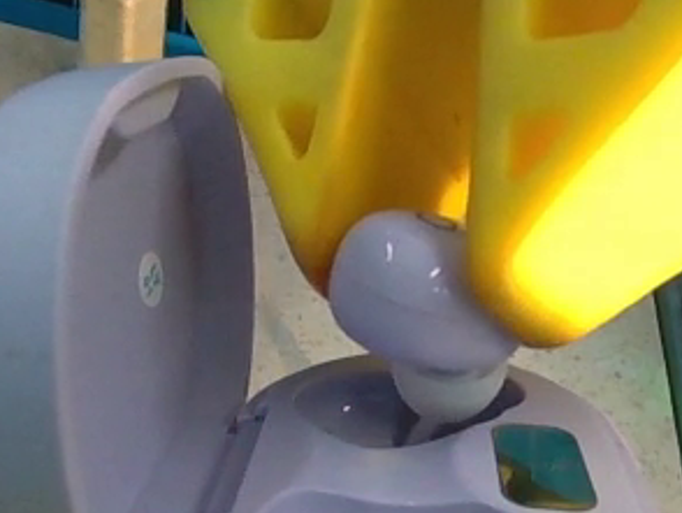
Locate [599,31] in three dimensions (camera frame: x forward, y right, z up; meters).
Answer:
(0.079, 0.023, 0.020)

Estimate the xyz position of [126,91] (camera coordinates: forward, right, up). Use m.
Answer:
(0.064, -0.015, 0.011)

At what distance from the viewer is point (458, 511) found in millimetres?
73

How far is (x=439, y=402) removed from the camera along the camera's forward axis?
84 millimetres

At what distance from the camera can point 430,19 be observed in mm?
96

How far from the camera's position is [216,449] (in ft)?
0.28

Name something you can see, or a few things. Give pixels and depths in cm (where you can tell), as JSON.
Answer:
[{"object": "lid", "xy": [84, 360]}, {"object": "lilac earbud", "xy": [416, 302], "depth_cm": 7.8}]

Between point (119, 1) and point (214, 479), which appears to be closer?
point (214, 479)

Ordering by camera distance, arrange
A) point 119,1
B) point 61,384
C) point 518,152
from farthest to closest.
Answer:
point 119,1 > point 518,152 > point 61,384

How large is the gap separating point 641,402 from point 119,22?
38.6 centimetres

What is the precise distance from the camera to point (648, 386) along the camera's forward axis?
18.68 inches

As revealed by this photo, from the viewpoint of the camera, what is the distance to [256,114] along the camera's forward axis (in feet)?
0.30

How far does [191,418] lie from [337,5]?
0.137 feet

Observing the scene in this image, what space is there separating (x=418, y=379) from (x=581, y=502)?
18mm

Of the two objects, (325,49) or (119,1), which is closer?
(325,49)

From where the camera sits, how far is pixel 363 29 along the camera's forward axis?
0.09 m

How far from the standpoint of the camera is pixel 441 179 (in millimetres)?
101
